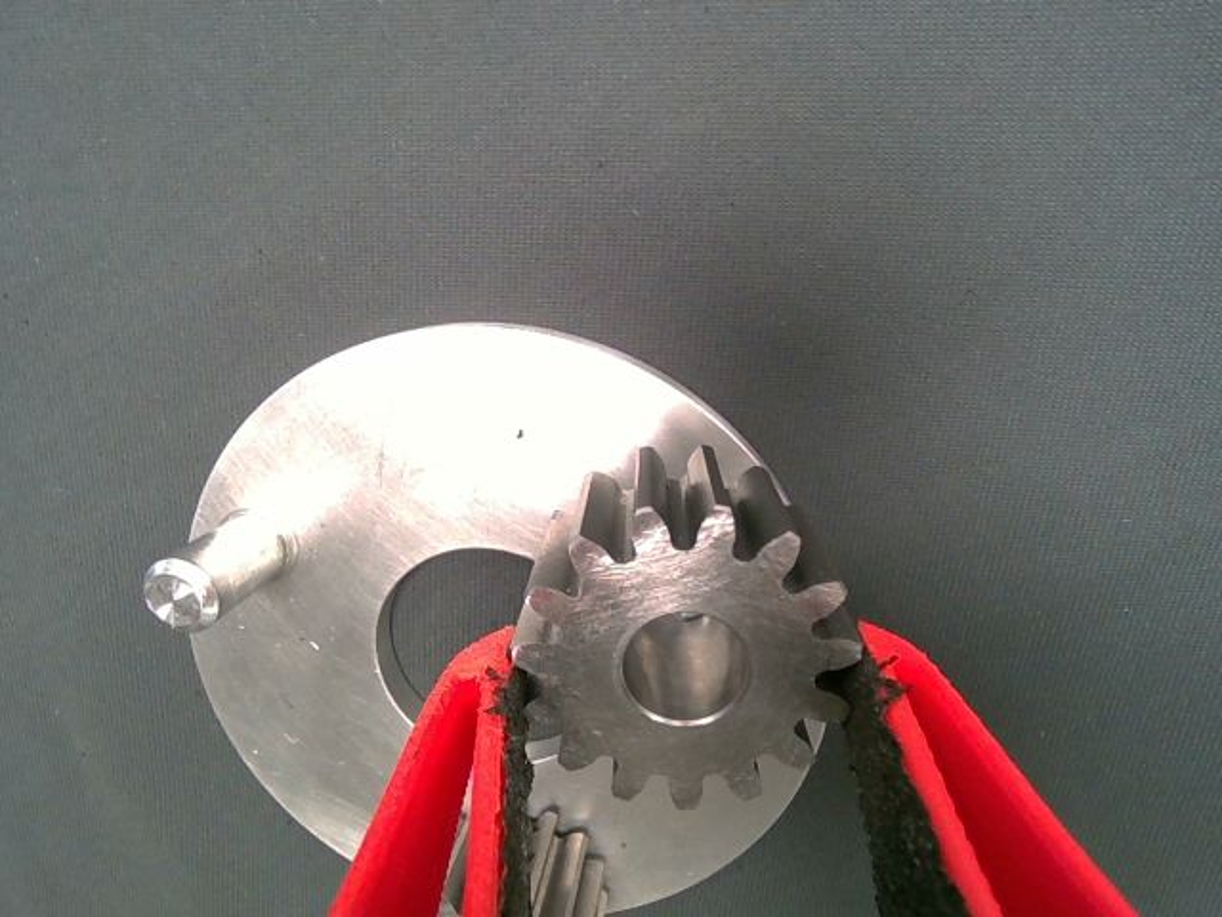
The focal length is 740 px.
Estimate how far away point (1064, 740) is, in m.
0.149
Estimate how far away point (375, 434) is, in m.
0.137
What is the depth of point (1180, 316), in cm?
12.4
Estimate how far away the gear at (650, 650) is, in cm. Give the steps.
Actual span ≈ 4.0 cm
Edges: (534, 727), (814, 544)
Span in the image = √((814 - 534)² + (727 - 544)²) = 334 px
Distance = focal length · actual span / span in the image = 740 · 4.0 / 334 = 8.9 cm
